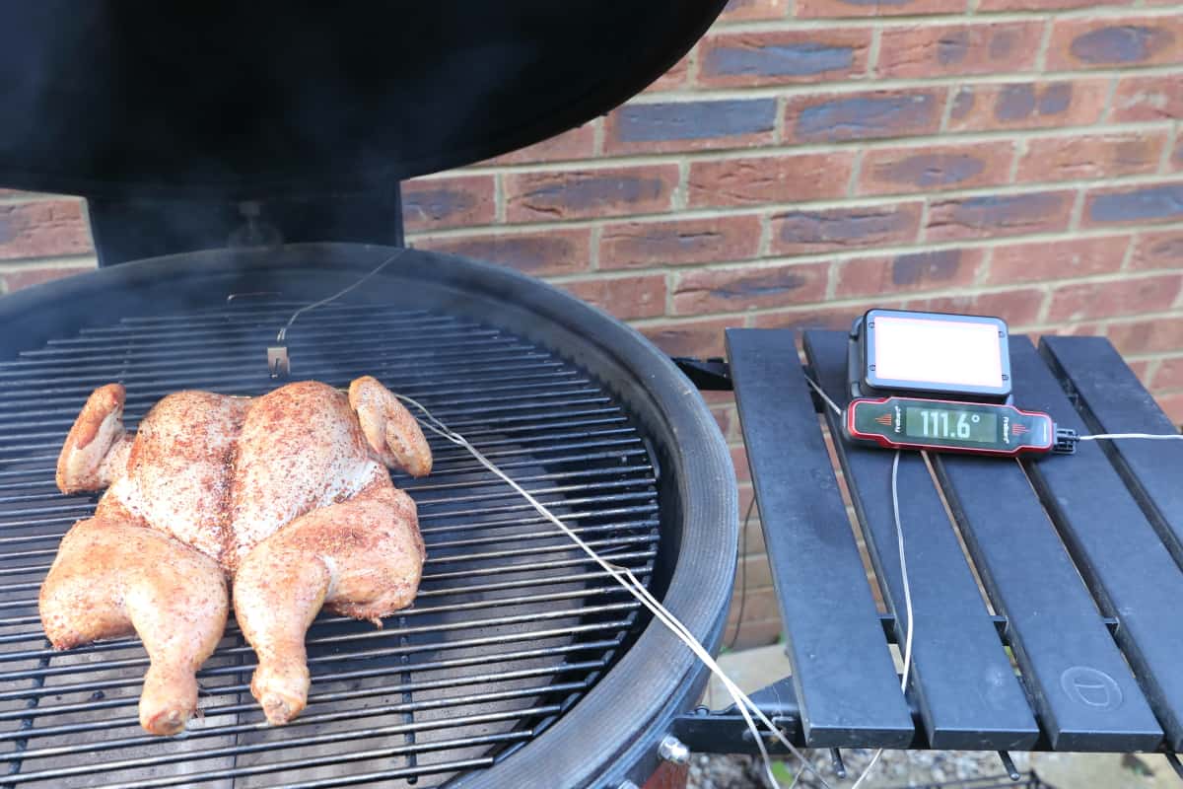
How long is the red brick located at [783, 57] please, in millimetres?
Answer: approximately 189 millimetres
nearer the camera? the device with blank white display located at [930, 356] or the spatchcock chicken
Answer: the spatchcock chicken
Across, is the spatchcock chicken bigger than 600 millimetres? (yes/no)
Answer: no
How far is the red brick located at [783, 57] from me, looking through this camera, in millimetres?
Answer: approximately 1308 millimetres
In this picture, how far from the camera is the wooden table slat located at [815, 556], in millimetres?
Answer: approximately 899 millimetres
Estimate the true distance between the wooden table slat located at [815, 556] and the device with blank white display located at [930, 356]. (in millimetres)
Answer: approximately 230 millimetres
